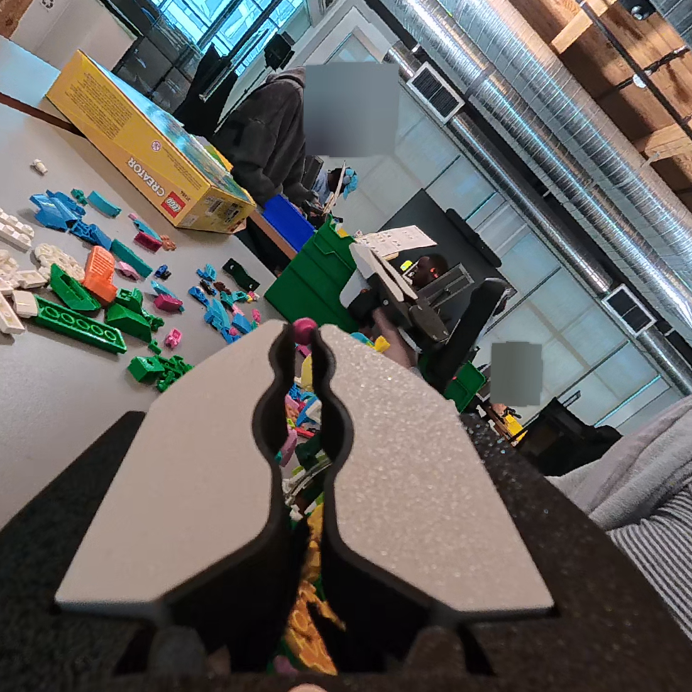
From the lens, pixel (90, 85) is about 0.51 m away.
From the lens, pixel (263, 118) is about 2.04 m away.
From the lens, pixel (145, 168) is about 0.53 m away.
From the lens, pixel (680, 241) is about 4.81 m away.
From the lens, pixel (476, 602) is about 0.06 m away.
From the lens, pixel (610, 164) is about 4.72 m away.
